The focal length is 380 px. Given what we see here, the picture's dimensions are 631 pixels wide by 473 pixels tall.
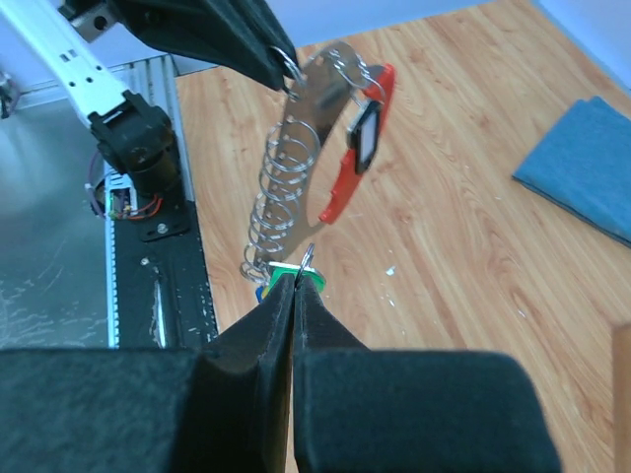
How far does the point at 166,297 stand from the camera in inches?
19.11

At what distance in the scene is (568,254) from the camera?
483 mm

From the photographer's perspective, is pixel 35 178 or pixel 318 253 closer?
pixel 318 253

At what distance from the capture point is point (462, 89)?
640 mm

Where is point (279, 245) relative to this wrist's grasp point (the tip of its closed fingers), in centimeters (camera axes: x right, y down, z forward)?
(-1.3, -1.3, 7.8)

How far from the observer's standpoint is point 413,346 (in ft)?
1.442

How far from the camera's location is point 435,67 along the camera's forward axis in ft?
2.200

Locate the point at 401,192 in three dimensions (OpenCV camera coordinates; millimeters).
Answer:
(127, -59, 545)

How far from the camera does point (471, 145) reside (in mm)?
580

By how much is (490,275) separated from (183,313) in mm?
384

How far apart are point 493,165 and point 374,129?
17.60 inches

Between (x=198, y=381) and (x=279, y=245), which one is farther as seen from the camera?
(x=279, y=245)

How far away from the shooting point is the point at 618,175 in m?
0.519

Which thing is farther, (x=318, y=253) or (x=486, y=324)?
(x=318, y=253)

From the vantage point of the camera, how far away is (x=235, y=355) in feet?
0.243

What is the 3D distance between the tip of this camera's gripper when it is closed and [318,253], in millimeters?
356

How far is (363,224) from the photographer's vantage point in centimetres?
52.3

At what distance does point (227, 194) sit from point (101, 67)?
0.716ft

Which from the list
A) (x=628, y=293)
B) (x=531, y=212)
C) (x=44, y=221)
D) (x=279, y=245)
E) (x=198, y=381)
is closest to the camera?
(x=198, y=381)

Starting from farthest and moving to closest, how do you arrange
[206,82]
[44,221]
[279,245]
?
[206,82]
[44,221]
[279,245]

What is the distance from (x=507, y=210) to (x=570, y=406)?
246mm

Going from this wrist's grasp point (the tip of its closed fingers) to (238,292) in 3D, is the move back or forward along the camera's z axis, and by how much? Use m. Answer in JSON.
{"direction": "forward", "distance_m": 0.336}

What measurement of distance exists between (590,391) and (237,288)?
1.354 ft

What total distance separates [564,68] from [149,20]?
0.725 meters

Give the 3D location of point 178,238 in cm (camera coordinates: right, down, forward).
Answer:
(-18.3, 0.7, 52.6)

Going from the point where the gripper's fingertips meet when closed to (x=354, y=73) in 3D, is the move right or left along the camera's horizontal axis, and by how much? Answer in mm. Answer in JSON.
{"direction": "right", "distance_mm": 24}

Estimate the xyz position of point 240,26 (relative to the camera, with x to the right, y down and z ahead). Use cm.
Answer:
(-2.6, -7.4, 13.6)
